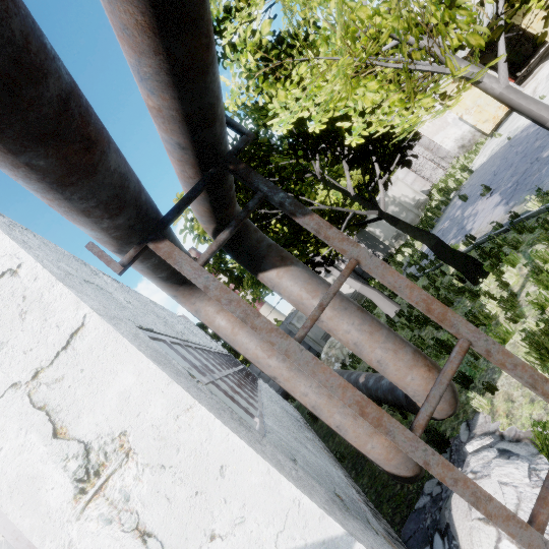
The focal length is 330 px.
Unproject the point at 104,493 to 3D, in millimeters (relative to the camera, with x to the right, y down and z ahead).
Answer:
(-1683, 2154, 3363)

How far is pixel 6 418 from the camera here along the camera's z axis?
348 cm

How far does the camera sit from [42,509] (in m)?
3.31

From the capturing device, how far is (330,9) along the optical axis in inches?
146

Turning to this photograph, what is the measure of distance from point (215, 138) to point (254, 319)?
5.00ft

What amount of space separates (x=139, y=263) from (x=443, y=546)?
5.12m

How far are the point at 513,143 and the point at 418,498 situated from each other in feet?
52.8

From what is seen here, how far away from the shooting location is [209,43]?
1922mm

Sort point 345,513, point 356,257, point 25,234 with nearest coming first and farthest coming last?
point 356,257
point 345,513
point 25,234

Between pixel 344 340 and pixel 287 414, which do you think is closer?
pixel 344 340

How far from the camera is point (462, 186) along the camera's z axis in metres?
18.9

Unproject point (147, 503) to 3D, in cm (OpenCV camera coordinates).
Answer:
(-125, 225, 336)

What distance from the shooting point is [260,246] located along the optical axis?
4.53 m

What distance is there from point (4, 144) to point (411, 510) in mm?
6953

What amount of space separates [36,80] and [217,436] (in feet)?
11.1

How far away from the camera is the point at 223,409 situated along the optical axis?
13.9ft

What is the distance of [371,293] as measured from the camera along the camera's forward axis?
14106 millimetres

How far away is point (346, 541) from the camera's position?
3.36 m

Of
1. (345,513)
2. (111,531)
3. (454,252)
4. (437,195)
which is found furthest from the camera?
(437,195)

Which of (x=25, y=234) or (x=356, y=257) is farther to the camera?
(x=25, y=234)

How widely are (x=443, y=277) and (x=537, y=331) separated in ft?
21.4

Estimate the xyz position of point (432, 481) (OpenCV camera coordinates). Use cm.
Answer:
(259, 336, 551)

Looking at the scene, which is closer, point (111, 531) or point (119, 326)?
point (111, 531)
